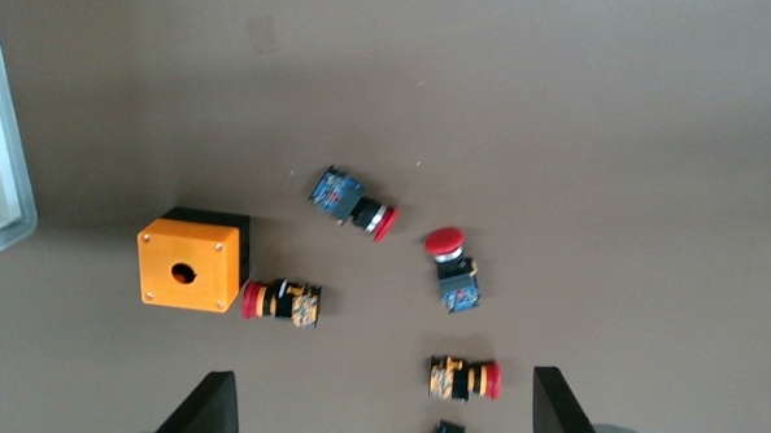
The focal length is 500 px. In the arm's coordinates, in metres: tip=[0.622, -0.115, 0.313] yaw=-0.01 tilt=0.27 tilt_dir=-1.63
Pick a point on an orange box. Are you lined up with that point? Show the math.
Orange box: at (190, 262)
Going straight down, the gripper lands at: (412, 136)
Offset right in the picture ≈ -0.198 m
Offset up in the picture ≈ -0.096 m
Picture right, in the arm's axes = (cos(yaw), sin(yaw)) = (cos(-0.01), sin(-0.01)) = (1.000, -0.010)
Picture up, in the arm's axes = (-sin(yaw), cos(yaw)) = (0.010, 1.000)
Move = offset right × picture right + offset up × picture up = -0.198 × (1.000, -0.010) + (-0.096) × (0.010, 1.000) = (-0.199, -0.094) m
New position = tip + move = (0.622, -0.115) + (-0.199, -0.094) = (0.423, -0.209) m
Distance to move = √((-0.199)² + (-0.094)²) = 0.220 m
Lined up (within 0.02 m)? 0.220 ≥ 0.02, so no
